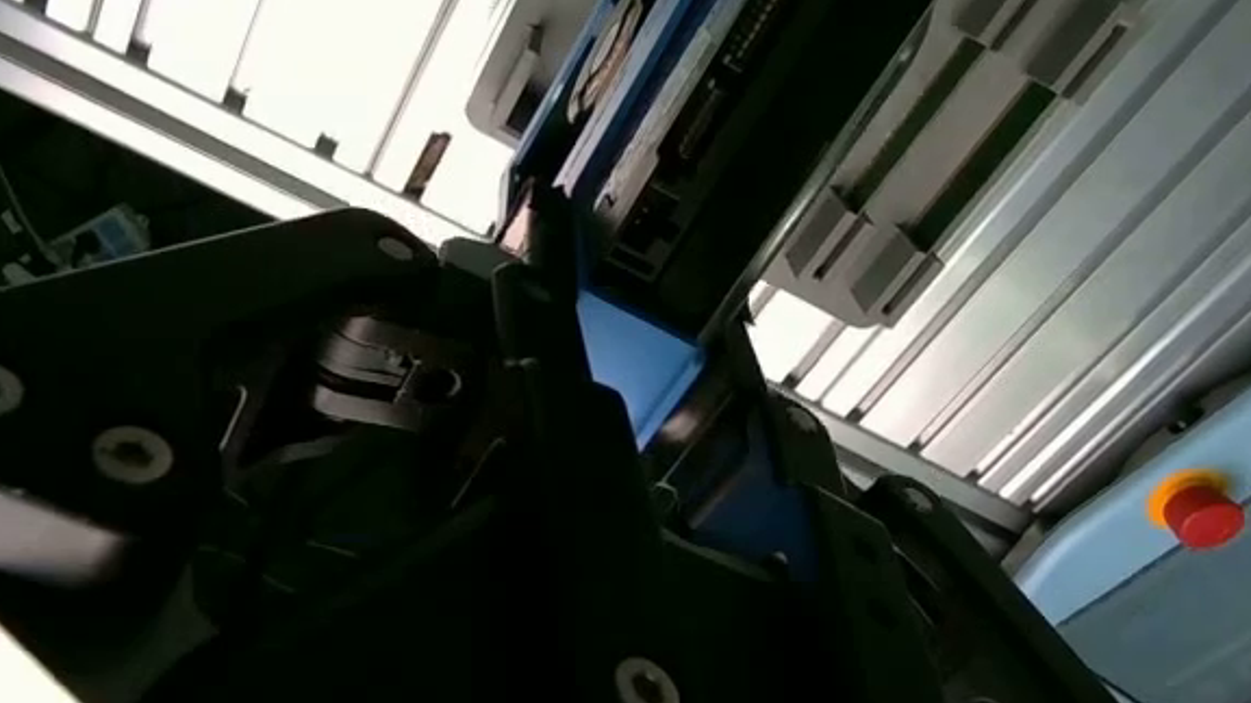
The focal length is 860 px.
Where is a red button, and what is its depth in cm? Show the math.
Location: (1206, 517)
Endpoints: (1204, 487), (1204, 547)
Size in the image = 547 - 487 = 60 px
True size ≈ 2.8 cm
Depth = focal length * true size / size in the image = 860 * 2.8 / 60 = 40.1 cm
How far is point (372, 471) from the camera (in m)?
0.10
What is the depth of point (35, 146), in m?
1.16
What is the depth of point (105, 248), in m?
1.22
